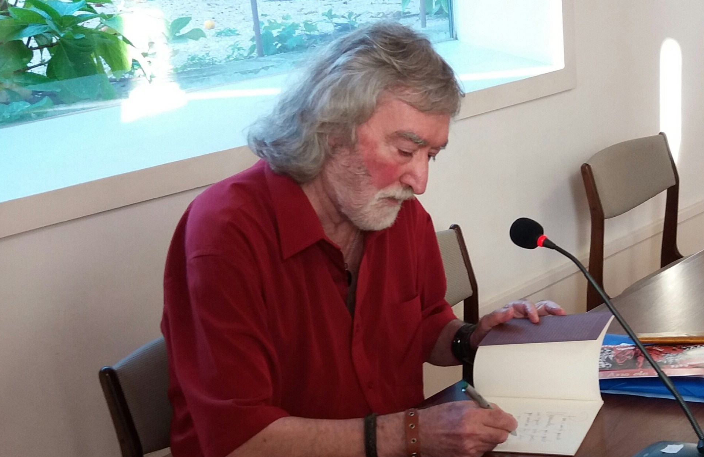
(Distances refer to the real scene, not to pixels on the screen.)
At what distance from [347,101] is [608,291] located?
2041 mm

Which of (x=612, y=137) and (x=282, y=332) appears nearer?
(x=282, y=332)

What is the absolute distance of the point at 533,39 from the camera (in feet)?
8.61

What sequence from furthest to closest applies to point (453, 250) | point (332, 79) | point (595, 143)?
point (595, 143)
point (453, 250)
point (332, 79)

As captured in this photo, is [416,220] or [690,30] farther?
[690,30]

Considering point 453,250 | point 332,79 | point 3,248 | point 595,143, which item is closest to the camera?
point 332,79

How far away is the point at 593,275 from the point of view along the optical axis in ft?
8.34

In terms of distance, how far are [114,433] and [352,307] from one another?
2.48ft

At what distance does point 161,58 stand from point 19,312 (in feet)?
2.57

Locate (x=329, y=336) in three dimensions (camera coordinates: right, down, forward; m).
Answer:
(-0.04, 0.19, 1.31)

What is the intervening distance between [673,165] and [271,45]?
156 centimetres

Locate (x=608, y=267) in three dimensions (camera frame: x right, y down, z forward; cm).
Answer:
(102, 16, 293)

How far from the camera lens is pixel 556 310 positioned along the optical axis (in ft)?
4.48

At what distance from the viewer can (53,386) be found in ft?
5.37

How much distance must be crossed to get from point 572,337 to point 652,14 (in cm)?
214

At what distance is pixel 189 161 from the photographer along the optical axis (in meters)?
1.76

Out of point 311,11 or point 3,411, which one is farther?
point 311,11

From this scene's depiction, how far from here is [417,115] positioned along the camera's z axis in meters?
1.27

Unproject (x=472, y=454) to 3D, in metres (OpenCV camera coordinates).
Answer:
(0.18, 0.33, 1.08)

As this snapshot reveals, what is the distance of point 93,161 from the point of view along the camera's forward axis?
173cm

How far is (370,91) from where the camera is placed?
125 cm

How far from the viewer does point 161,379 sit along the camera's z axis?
1341mm

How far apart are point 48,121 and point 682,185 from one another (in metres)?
2.56
